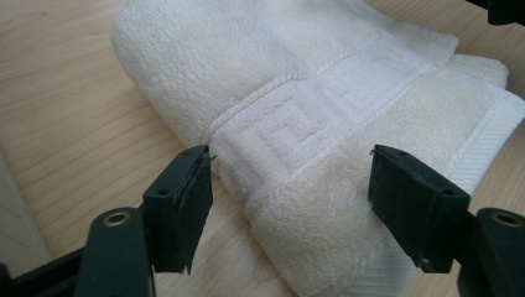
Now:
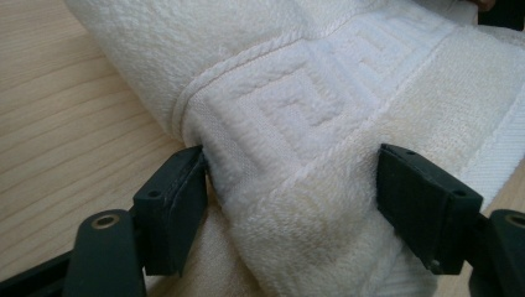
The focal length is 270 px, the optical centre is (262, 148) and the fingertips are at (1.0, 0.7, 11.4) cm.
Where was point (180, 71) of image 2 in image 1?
[204, 116]
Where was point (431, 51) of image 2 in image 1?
[403, 88]
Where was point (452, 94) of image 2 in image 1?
[422, 119]
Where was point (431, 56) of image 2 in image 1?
[402, 92]
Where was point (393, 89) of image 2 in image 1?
[369, 114]
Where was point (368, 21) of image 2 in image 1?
[353, 64]
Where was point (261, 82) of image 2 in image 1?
[260, 116]
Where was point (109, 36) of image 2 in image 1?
[158, 95]
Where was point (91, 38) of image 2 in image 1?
[141, 93]
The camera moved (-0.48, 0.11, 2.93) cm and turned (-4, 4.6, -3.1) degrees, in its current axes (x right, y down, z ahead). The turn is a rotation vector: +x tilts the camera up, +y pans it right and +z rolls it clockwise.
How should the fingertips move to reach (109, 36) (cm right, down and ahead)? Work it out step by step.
In image 1: (158, 95)
Lens distortion: small
Corrected for the turn = (158, 95) rotated by (4, -4.6, 3.1) degrees = (134, 66)
Parallax in y = 66 − 36 = 30 px
Pixels from centre = 66 − 148 = -82 px
Depth = (focal length × move down − pixels from centre × move ahead) / parallax = (270 × 0.11 − (-82) × 2.93) / 30 = (29.7 − (-240.26)) / 30 = 269.96 / 30 = 9.0 cm
Right of the camera = (x − centre x) × depth / focal length = (109 − 262) × 9.0 / 270 = -5.1 cm
Down from the camera = (y − centre y) × depth / focal length = (36 − 148) × 9.0 / 270 = -3.7 cm
Offset = (right, down, depth) − fingertips = (-5.1, -3.7, 9.0) − (1.0, 0.7, 11.4) = (-6.1, -4.4, -2.4) cm
Between the fingers? no
